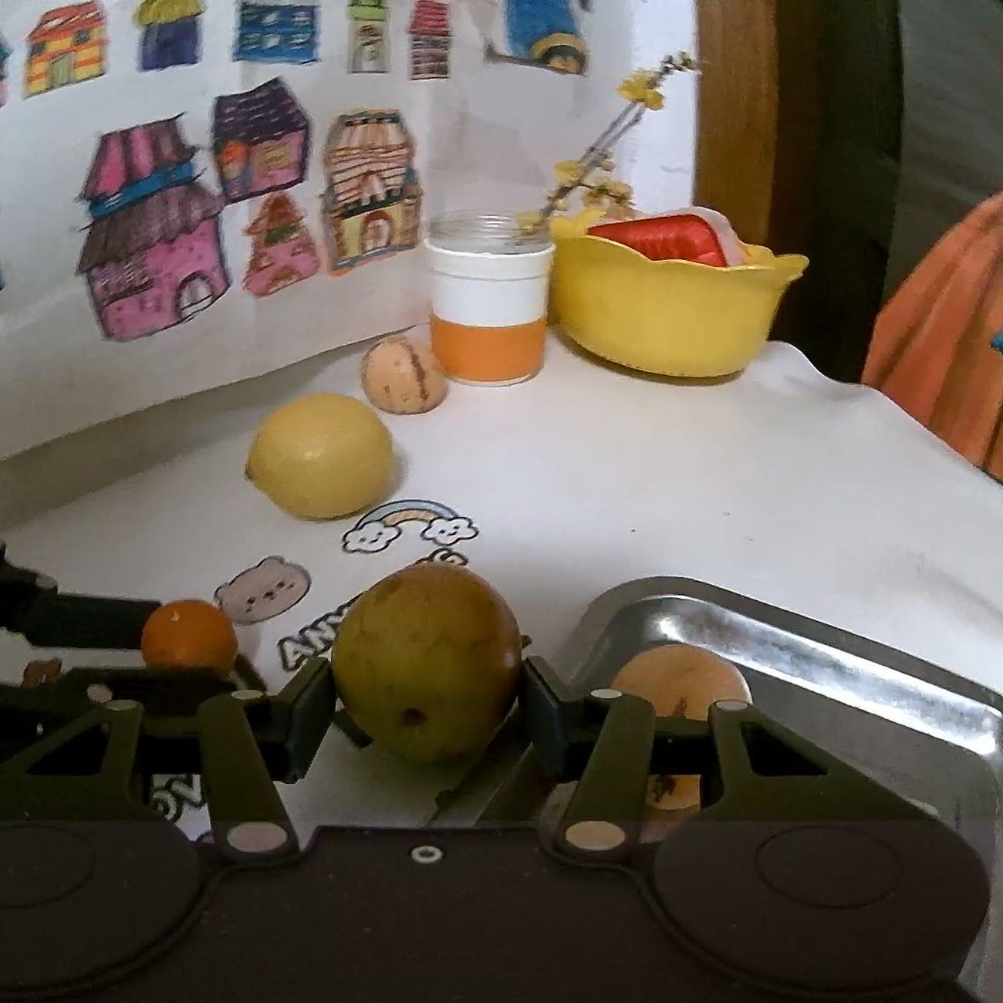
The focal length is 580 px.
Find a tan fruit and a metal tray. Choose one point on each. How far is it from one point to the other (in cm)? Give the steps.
Tan fruit: at (427, 656), depth ~ 12.1 cm
Metal tray: at (864, 687), depth ~ 15.7 cm
Offset in the image plane ~ 15.9 cm
Depth offset = 15.7 - 12.1 = 3.6 cm
Distance = sqrt(offset in the image plane**2 + depth offset**2) = sqrt(15.9**2 + 3.6**2) = 16.3 cm
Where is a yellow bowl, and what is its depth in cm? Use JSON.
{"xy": [671, 319], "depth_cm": 32.6}
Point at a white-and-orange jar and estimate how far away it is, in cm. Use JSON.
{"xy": [491, 269], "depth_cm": 31.7}
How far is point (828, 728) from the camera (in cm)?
15.4
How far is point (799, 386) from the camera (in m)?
0.38
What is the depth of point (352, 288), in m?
0.33
